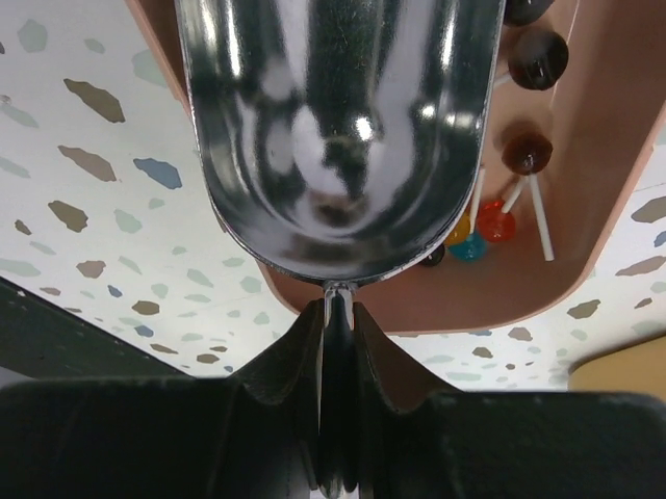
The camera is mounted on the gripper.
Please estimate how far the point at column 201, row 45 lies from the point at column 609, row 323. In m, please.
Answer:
approximately 0.249 metres
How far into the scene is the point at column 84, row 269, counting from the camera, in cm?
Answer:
approximately 21.2 centimetres
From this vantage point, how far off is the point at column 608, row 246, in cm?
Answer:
approximately 18.0 centimetres
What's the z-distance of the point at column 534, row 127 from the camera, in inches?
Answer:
approximately 5.2 inches
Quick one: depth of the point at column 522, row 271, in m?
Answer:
approximately 0.156 metres
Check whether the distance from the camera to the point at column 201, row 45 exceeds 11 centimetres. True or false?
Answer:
false
